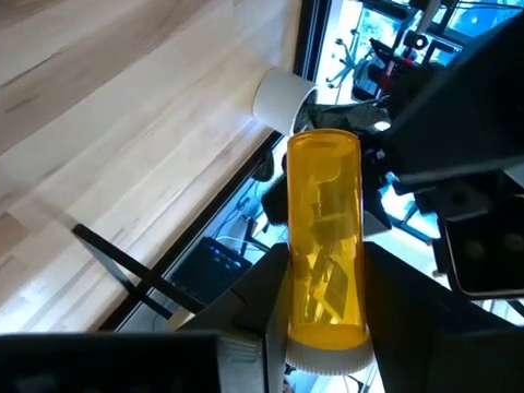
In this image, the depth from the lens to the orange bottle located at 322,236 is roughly 0.097 meters.
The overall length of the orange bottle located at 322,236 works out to 0.060 meters.
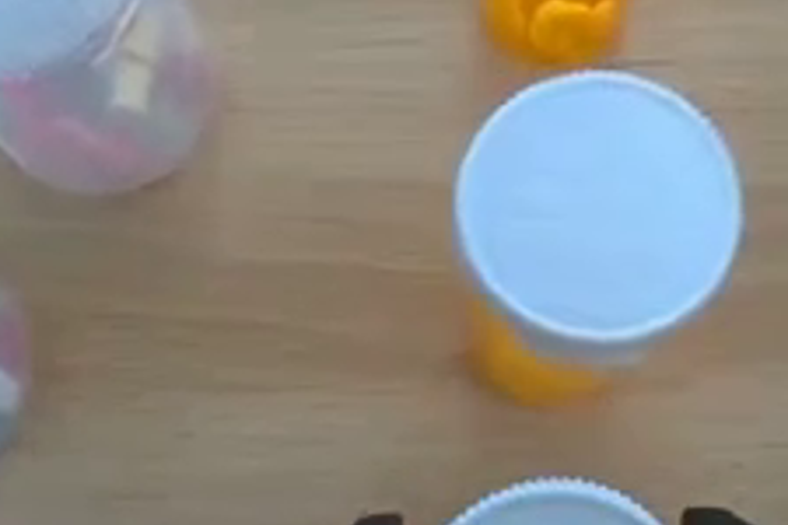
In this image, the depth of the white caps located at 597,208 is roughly 0.103 meters.
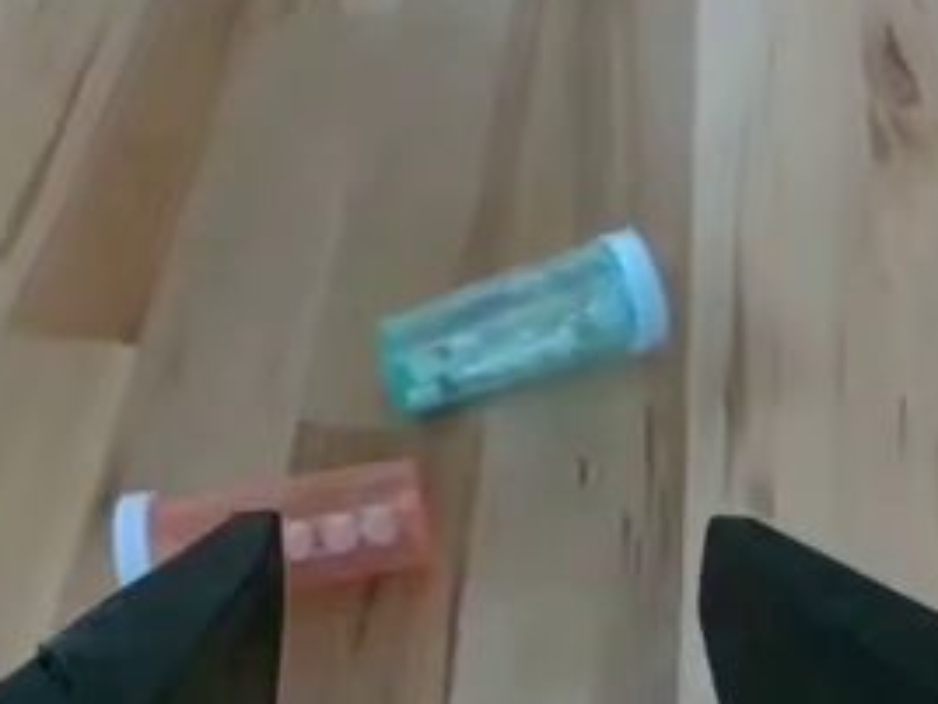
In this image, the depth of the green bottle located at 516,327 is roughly 0.250 meters.
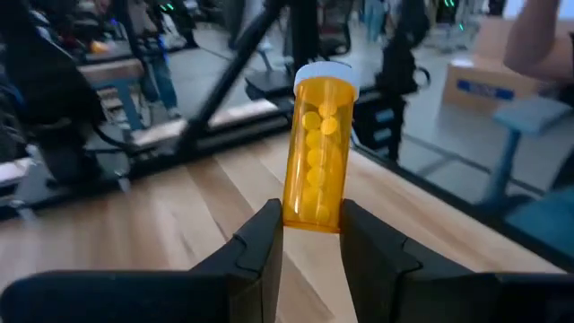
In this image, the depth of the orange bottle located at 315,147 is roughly 0.101 meters.
